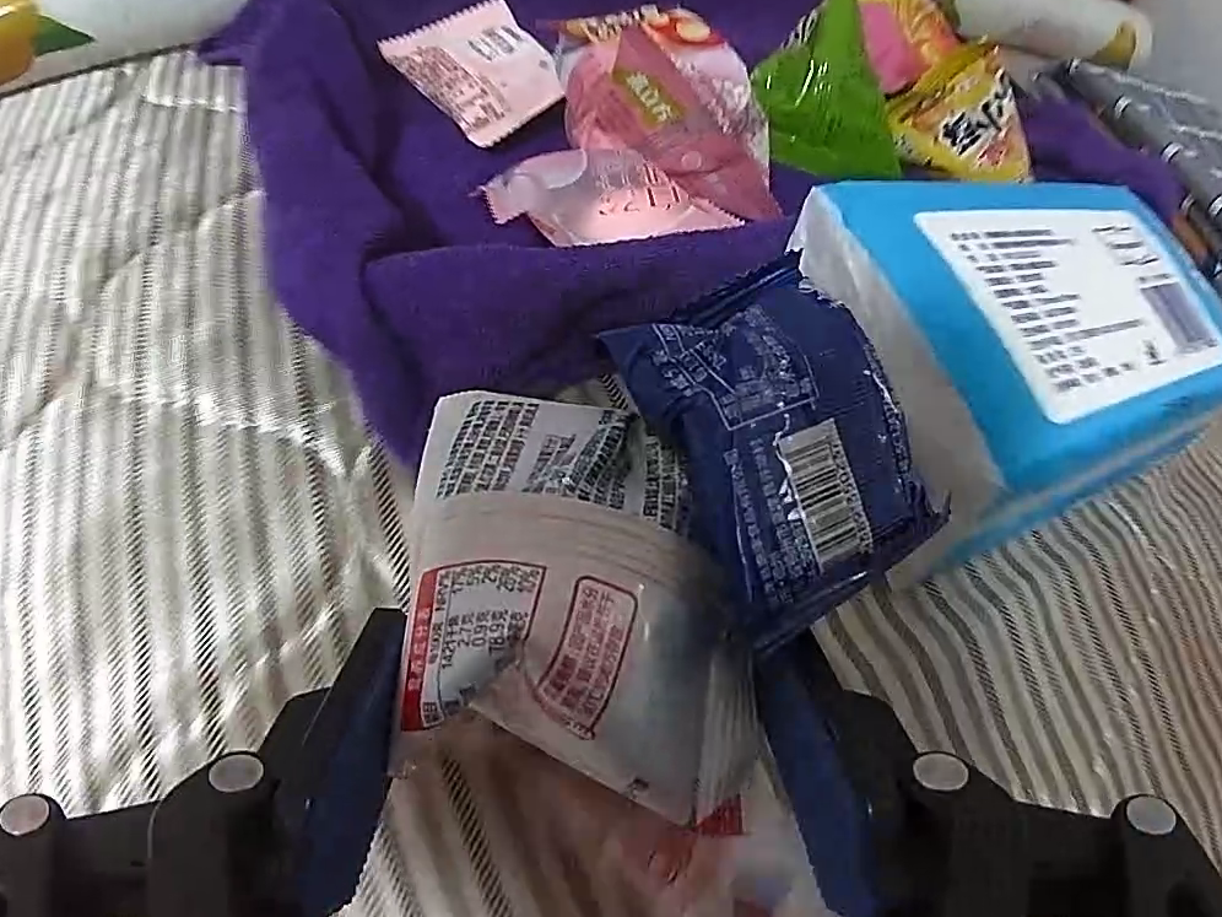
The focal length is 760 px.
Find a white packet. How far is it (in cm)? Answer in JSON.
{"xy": [568, 614], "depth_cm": 9.8}
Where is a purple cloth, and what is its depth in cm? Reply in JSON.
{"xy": [390, 259], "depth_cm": 16.0}
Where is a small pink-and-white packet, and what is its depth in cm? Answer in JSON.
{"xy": [479, 65], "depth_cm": 24.6}
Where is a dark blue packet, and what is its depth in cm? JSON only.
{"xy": [758, 382], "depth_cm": 11.0}
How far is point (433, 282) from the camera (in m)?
0.16
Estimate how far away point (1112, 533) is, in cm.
19.6
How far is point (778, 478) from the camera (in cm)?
10.5
